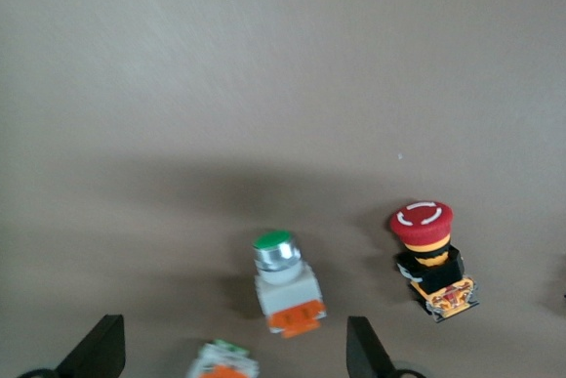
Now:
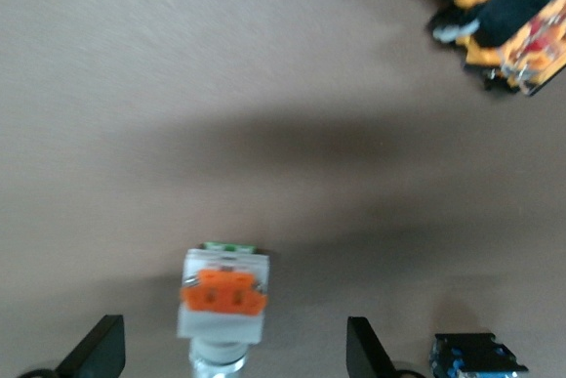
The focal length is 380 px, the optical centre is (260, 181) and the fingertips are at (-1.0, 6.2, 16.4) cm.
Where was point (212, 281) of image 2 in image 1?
[218, 372]
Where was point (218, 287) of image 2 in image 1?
out of view
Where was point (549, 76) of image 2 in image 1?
[449, 315]
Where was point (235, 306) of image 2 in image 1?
out of view
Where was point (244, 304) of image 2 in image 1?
out of view
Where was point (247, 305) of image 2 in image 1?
out of view
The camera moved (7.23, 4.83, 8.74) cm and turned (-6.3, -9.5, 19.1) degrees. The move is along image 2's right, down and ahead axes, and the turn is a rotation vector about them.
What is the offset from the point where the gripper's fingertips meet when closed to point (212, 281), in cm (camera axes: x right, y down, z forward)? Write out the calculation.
Match in image 1: (218, 372)
Lens distortion: small
Without the rotation = (218, 372) rotated by (6.3, 9.5, -19.1) degrees = (336, 317)
Parallax in x = 336 - 212 = 124 px
Pixels from centre = 336 - 260 = 76 px
Depth = (focal length * move right - pixels from centre * move ahead) / parallax = (380 * 7.23 - 76 * 8.74) / 124 = (2747.4 - 664.24) / 124 = 2083.16 / 124 = 16.8 cm
Right of the camera = (x - centre x) * depth / focal length = (212 - 260) * 16.8 / 380 = -2.1 cm
Down from the camera = (y - centre y) * depth / focal length = (281 - 181) * 16.8 / 380 = 4.4 cm
Offset = (right, down, depth) - fingertips = (-2.1, 4.4, 16.8) - (-1.0, 6.2, 16.4) = (-1.1, -1.8, 0.4) cm
Would the fingertips close on that exact spot? maybe
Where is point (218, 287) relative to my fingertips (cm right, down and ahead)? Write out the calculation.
Match in image 1: out of view, so can't triangulate
Depth by eye: about 16.8 cm
Right of the camera = (x - centre x) * depth / focal length = (218 - 260) * 16.8 / 380 = -1.9 cm
Down from the camera = (y - centre y) * depth / focal length = (287 - 181) * 16.8 / 380 = 4.7 cm
Offset = (right, down, depth) - fingertips = (-1.9, 4.7, 16.8) - (-1.0, 6.2, 16.4) = (-0.9, -1.5, 0.4) cm
Would the fingertips close on that exact spot? maybe
